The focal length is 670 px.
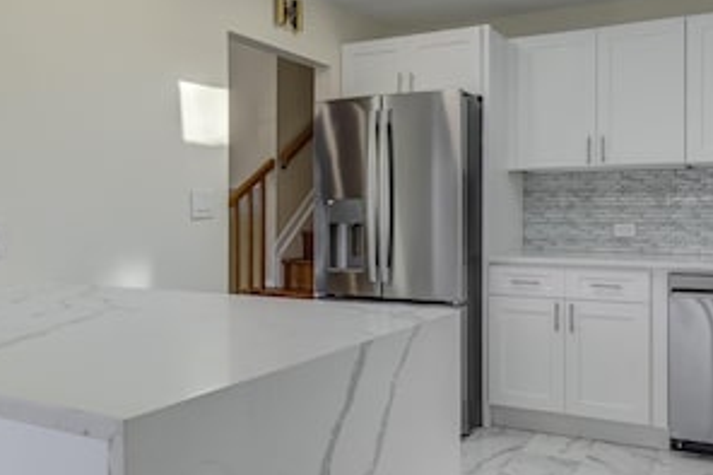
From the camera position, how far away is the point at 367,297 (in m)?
3.65

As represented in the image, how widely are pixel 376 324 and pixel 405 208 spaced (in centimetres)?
212

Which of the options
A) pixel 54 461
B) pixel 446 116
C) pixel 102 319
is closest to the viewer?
pixel 54 461

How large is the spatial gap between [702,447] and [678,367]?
39cm

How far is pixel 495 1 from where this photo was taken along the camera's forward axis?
3.84 metres

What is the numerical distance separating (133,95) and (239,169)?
10.5 ft

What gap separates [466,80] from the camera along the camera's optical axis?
11.8 ft

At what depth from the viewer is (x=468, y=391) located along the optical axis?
11.5 feet

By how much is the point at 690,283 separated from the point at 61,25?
283 centimetres

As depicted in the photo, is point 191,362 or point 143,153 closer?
point 191,362

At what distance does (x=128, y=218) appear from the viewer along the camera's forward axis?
9.23 feet

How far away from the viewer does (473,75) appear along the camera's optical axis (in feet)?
11.7

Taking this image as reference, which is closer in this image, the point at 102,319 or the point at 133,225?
the point at 102,319

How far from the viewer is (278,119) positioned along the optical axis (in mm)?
5587

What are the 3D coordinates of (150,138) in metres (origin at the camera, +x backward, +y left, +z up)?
(-2.89, 0.82, 0.41)

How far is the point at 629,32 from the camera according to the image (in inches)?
135

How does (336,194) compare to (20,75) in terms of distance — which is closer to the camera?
(20,75)

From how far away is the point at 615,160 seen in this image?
137 inches

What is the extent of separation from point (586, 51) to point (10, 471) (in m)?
3.30

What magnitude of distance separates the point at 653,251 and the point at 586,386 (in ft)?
3.00

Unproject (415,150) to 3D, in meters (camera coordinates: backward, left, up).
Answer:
(-3.46, -0.33, 0.45)

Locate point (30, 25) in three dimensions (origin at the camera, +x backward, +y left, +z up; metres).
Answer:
(-2.45, 1.09, 0.73)

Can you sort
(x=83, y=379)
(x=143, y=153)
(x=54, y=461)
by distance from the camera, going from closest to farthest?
(x=83, y=379) → (x=54, y=461) → (x=143, y=153)
